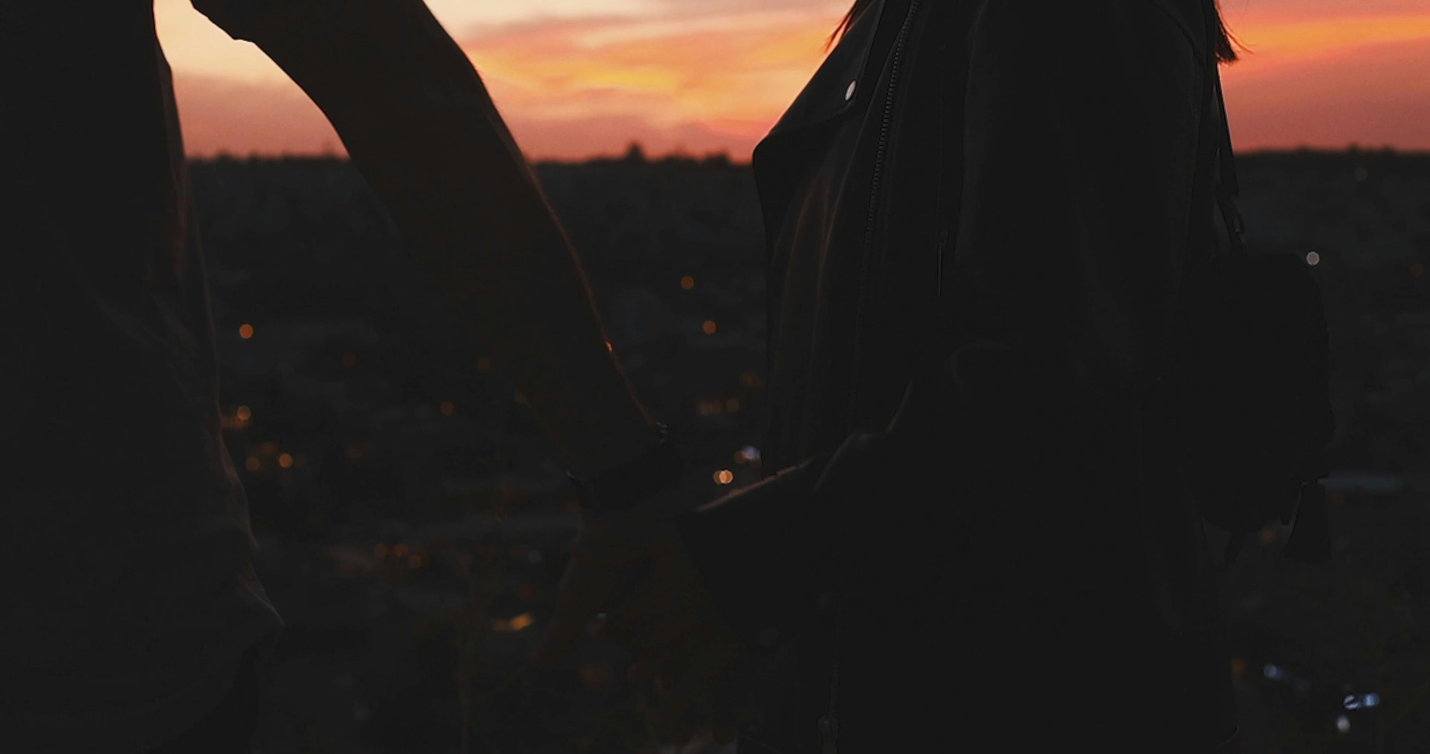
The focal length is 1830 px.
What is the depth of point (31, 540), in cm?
100.2
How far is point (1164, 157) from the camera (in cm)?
98.7
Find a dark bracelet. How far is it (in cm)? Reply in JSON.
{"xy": [632, 478], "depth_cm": 105.5}
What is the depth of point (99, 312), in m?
1.02
